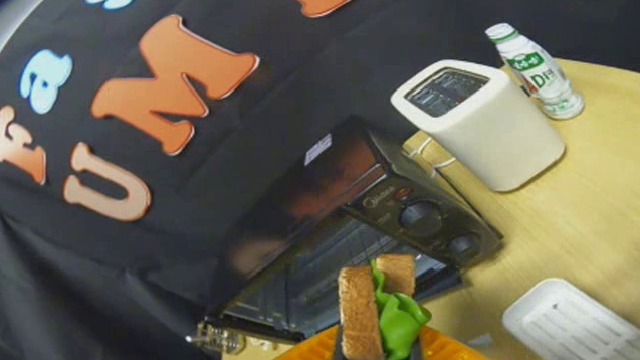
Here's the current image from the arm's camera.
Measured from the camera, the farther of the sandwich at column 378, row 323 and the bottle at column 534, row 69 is the bottle.
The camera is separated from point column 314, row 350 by 11.1 centimeters.
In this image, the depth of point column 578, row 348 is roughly 17.3 centimeters.
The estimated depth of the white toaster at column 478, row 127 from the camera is 31.1 centimeters.
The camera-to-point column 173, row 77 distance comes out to 70.5 centimeters.
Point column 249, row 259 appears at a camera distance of 36.4 centimeters.
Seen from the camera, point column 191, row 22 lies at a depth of 63.0 centimeters.
